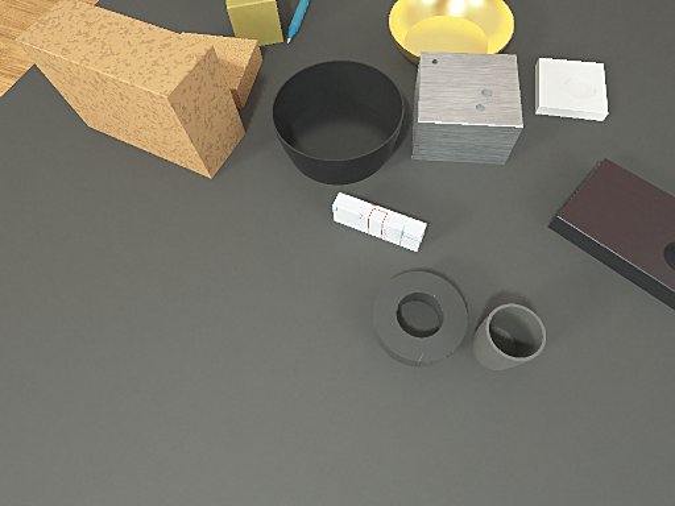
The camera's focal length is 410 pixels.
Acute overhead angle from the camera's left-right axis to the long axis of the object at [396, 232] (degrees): 25°
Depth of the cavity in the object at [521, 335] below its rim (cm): 4.1 cm
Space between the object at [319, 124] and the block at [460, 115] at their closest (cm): 1.1 cm
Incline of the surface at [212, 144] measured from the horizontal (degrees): 90°
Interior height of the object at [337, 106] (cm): 3.8 cm
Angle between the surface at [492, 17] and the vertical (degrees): 37°
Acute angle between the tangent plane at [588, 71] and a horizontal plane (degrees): 2°
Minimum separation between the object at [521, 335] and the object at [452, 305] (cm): 0.7 cm
